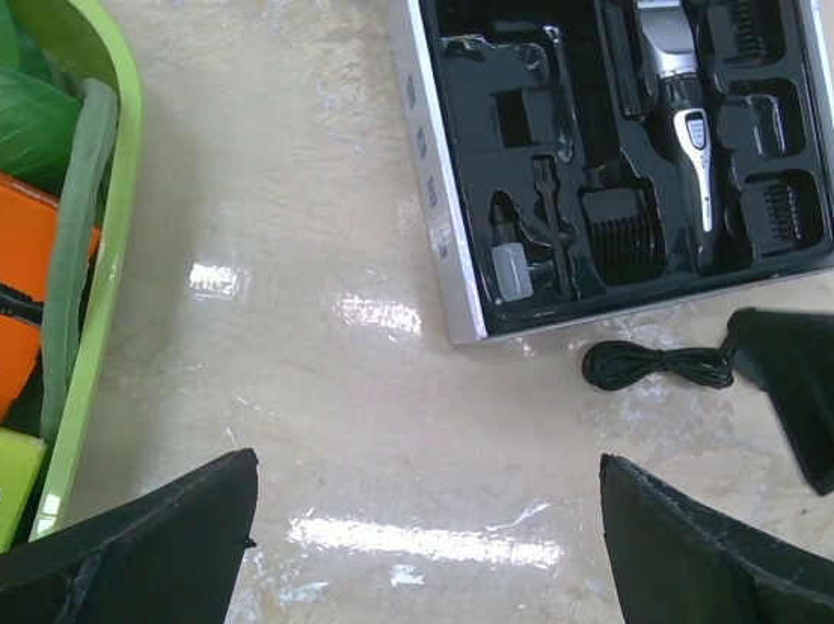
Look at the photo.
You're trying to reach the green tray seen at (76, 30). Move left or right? Left for the green tray seen at (76, 30).
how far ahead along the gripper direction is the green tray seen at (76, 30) 20.1 cm.
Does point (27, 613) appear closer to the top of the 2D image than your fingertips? No.
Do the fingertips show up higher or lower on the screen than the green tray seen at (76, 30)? The fingertips are lower in the image.
